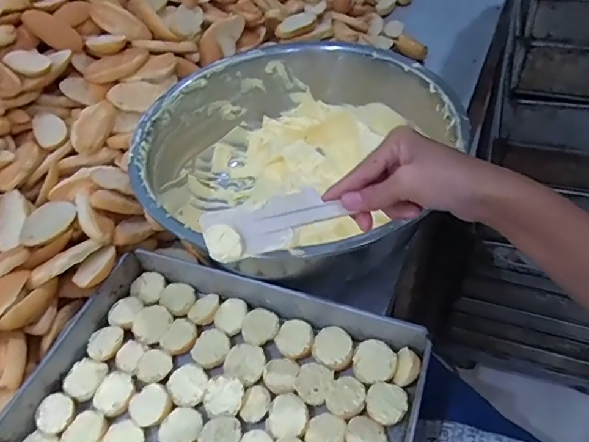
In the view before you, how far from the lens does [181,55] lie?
0.708 metres

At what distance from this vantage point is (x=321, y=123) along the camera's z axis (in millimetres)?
714

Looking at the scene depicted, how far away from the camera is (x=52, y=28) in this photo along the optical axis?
65.0 centimetres

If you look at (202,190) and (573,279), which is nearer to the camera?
(573,279)

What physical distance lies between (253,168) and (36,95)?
0.309 m

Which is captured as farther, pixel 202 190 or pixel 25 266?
pixel 202 190

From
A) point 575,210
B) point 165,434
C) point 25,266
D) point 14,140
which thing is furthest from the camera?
point 14,140

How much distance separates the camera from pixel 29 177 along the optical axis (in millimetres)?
580

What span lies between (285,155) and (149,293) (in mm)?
259

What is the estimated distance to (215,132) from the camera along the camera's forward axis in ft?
2.272

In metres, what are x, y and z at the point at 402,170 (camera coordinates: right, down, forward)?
(0.077, -0.036, 0.328)

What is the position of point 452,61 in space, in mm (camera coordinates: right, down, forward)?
(291, -293, 848)

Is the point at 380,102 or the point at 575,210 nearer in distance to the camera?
the point at 575,210

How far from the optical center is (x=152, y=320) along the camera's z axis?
0.518 m

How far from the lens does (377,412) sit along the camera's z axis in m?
0.435

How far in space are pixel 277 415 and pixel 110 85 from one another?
0.517m

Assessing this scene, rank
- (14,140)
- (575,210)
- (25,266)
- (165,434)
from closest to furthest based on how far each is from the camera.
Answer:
1. (575,210)
2. (165,434)
3. (25,266)
4. (14,140)

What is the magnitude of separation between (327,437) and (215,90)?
0.480 meters

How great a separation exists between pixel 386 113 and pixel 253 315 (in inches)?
13.78

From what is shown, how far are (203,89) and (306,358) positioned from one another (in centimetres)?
39.7

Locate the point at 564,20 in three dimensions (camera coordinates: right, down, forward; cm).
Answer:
(25.4, -18.9, 43.3)

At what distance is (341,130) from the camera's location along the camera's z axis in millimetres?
701

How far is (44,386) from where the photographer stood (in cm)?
46.8
